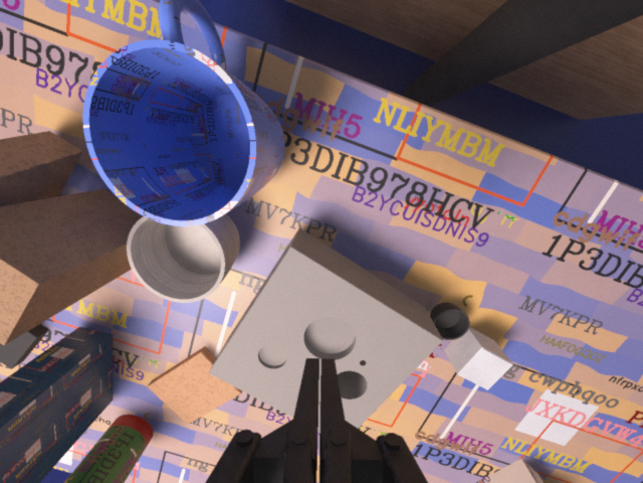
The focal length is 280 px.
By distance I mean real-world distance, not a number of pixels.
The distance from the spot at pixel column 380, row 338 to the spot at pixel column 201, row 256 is 0.183 m.
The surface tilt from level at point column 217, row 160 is 0 deg.
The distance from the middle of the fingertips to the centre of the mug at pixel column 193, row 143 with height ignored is 0.128 m.
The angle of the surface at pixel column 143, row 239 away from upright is 2 deg.
